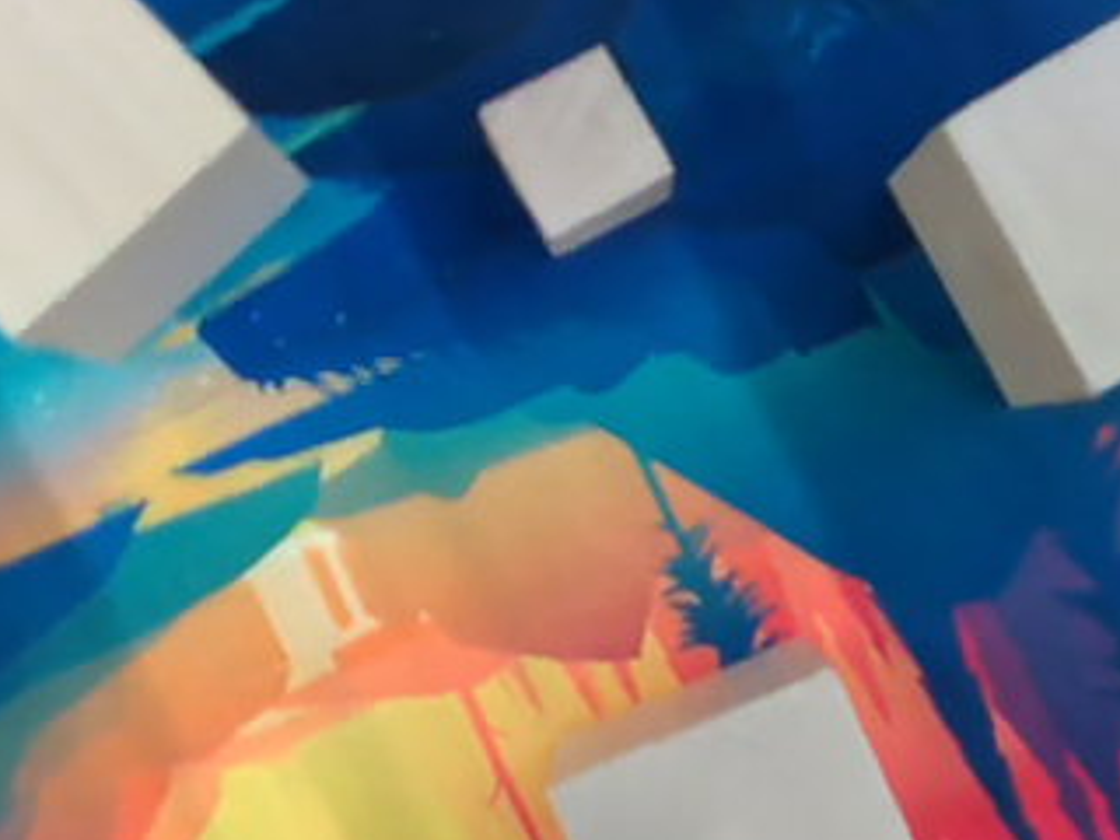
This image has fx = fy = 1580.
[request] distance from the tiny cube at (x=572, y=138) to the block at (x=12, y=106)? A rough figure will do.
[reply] 104mm.
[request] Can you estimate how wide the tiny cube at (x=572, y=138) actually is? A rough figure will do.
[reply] 30mm.
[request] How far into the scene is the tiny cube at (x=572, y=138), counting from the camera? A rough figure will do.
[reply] 319mm.
